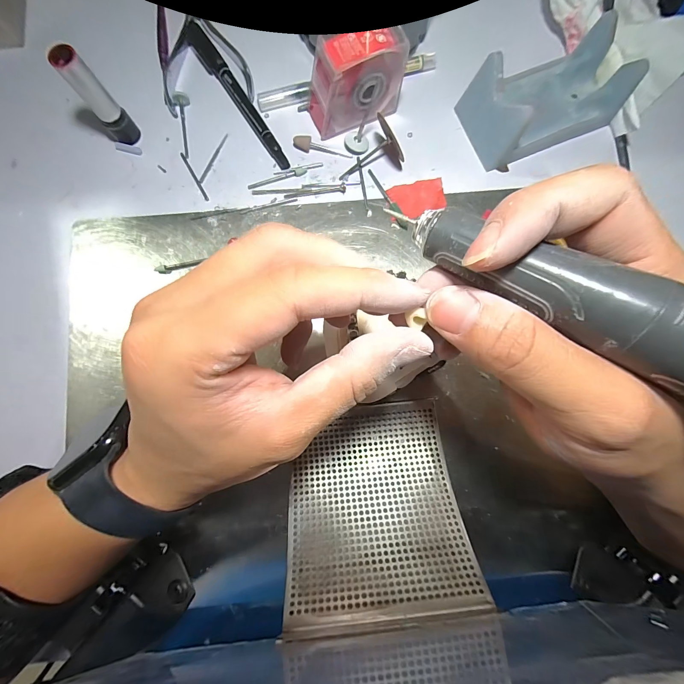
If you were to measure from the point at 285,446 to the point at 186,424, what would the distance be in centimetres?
3.4

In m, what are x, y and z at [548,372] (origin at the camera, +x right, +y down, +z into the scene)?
(0.063, 0.009, 0.095)

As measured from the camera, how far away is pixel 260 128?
0.233m

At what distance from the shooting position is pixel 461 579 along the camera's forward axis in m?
0.154

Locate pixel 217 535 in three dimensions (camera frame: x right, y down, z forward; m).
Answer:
(-0.090, 0.140, 0.224)

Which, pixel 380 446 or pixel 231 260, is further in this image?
pixel 380 446

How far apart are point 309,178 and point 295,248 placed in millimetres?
162

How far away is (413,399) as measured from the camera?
0.210m

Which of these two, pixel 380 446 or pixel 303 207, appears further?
pixel 303 207

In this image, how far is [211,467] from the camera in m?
0.114

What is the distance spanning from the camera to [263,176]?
237 millimetres

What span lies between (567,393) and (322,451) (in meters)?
0.145

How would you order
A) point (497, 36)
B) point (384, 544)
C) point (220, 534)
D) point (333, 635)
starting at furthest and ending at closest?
point (497, 36) → point (220, 534) → point (384, 544) → point (333, 635)

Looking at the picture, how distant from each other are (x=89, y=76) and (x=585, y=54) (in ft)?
1.121

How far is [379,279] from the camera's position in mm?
102

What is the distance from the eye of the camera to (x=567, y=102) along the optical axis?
23.9cm

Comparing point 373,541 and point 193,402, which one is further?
point 373,541

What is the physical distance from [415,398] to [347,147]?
0.196m

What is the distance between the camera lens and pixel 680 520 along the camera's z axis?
128 mm

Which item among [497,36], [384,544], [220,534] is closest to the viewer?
[384,544]

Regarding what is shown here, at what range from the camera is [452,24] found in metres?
0.258

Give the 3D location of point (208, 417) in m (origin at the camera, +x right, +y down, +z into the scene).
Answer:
(-0.043, 0.025, 0.101)

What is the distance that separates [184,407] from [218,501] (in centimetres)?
17.0
